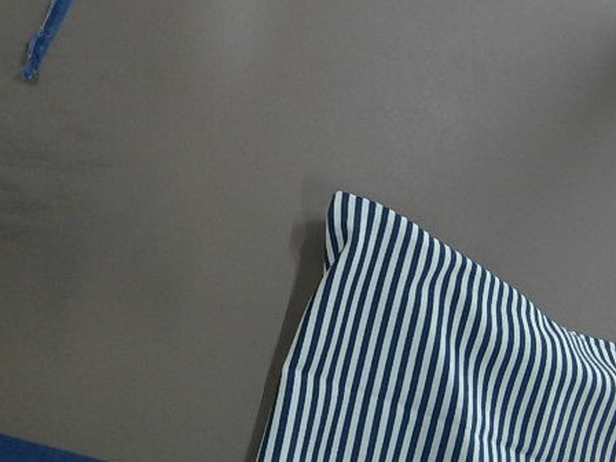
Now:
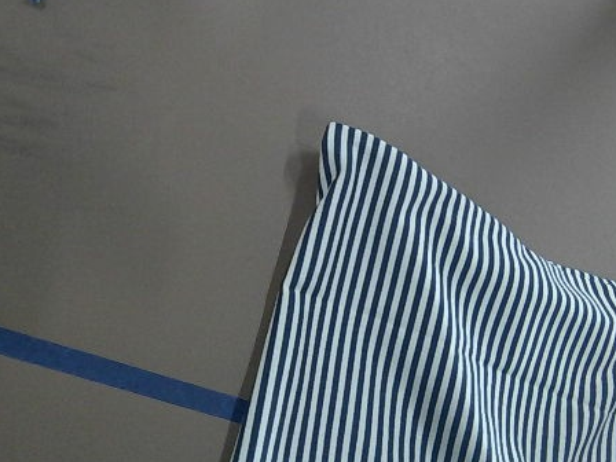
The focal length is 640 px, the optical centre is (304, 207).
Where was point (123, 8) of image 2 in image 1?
[118, 81]
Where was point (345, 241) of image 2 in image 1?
[352, 317]
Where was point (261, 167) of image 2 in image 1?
[265, 242]
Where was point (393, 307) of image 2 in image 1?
[404, 388]
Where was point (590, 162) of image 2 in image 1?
[611, 221]
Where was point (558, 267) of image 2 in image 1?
[582, 338]
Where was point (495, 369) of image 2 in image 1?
[518, 452]
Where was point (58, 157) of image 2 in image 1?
[50, 242]
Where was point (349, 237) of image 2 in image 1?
[356, 313]
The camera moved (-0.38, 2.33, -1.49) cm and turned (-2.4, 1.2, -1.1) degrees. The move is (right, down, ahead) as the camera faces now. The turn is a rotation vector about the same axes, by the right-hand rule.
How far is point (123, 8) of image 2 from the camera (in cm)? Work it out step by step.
In image 1: (118, 81)
Lens distortion: small
Without the rotation = (118, 81) rotated by (2.4, -1.2, 1.1) degrees = (104, 48)
Parallax in y = 48 - 8 = 40 px
Pixels from centre = 48 - 207 = -159 px
Depth = (focal length × move down - pixels from centre × move ahead) / parallax = (640 × 2.33 - (-159) × (-1.49)) / 40 = (1491.2 - 236.91) / 40 = 1254.29 / 40 = 31.4 cm
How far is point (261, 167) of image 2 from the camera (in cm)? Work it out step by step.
In image 1: (265, 242)
Lens distortion: small
Without the rotation = (265, 242) rotated by (2.4, -1.2, 1.1) degrees = (251, 214)
Parallax in y = 214 - 167 = 47 px
Pixels from centre = 214 - 207 = 7 px
Depth = (focal length × move down - pixels from centre × move ahead) / parallax = (640 × 2.33 - 7 × (-1.49)) / 47 = (1491.2 - (-10.43)) / 47 = 1501.63 / 47 = 31.9 cm
